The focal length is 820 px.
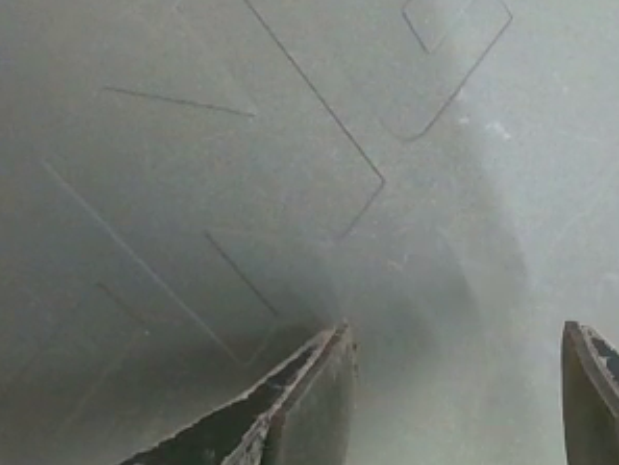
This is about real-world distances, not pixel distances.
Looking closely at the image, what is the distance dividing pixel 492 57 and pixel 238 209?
2.33 inches

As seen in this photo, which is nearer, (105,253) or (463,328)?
(105,253)

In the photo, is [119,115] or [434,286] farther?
[434,286]

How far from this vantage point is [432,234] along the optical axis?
16.0 centimetres

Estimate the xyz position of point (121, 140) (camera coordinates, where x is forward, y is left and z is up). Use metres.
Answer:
(0.139, 0.030, 0.015)

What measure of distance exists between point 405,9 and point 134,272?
6.8 centimetres

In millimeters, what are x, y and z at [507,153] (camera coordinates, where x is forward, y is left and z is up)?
(164, -40, 16)

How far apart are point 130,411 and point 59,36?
0.06 m

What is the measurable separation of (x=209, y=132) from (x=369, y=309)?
4.4 cm

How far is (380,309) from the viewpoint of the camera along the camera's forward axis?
158mm

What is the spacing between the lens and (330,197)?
6.00 inches

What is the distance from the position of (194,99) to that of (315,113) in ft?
0.07

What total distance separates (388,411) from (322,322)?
0.02 meters

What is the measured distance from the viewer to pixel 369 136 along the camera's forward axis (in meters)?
0.15

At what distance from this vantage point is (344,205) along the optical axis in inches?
6.04

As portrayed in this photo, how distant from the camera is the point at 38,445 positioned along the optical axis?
14.0 centimetres

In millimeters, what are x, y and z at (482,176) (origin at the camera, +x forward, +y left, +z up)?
(163, -35, 11)

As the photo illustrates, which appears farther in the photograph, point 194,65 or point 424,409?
point 424,409

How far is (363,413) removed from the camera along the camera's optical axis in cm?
15.9

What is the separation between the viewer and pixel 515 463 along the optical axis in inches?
6.78

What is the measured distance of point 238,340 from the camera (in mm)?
149
